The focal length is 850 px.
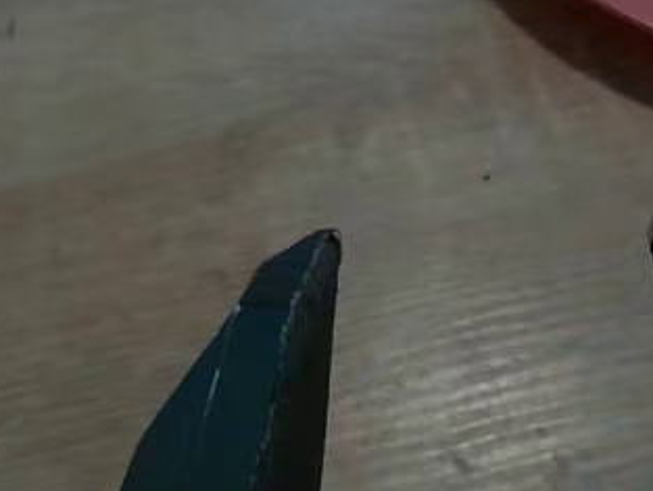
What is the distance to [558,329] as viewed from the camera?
0.509ft

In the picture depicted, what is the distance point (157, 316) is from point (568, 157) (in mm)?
90

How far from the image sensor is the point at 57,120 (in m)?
0.20

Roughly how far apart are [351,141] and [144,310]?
0.06m

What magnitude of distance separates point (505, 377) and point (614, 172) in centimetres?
5.4

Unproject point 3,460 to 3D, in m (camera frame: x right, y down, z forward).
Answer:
(-0.053, 0.035, 0.152)

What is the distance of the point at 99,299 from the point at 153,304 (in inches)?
0.41

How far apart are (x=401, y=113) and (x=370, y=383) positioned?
6.6 centimetres

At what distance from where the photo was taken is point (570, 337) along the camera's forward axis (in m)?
0.15

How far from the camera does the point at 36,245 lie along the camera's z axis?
0.583 feet

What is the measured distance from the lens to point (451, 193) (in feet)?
0.58

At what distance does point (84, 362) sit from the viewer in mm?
161

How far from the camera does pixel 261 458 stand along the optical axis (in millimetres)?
73

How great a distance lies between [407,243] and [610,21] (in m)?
0.09

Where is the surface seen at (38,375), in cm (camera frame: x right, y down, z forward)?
(-5.0, 2.2, 16.1)

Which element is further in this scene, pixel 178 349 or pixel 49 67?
pixel 49 67

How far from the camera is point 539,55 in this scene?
7.82 inches

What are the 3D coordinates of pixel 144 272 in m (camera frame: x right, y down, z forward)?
(-0.035, 0.005, 0.171)

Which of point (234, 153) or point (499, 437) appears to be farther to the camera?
point (234, 153)

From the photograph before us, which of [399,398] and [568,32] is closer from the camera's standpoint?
[399,398]

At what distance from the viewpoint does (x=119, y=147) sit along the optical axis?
0.628 ft
